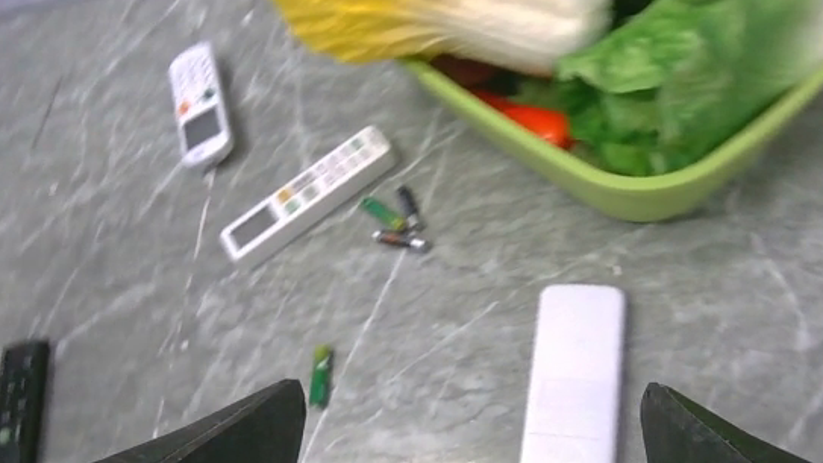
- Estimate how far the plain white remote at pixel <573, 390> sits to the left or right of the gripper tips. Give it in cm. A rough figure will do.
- Right: 5 centimeters.
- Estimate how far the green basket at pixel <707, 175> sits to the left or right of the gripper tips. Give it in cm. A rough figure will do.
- Right: 12 centimeters.
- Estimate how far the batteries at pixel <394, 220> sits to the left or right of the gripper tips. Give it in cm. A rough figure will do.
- Left: 7 centimeters.
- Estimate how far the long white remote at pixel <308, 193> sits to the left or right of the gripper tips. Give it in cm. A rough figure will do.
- Left: 14 centimeters.
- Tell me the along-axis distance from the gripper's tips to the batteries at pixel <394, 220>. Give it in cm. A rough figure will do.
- 26 centimeters.
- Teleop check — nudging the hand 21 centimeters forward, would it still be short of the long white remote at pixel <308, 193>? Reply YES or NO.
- YES.
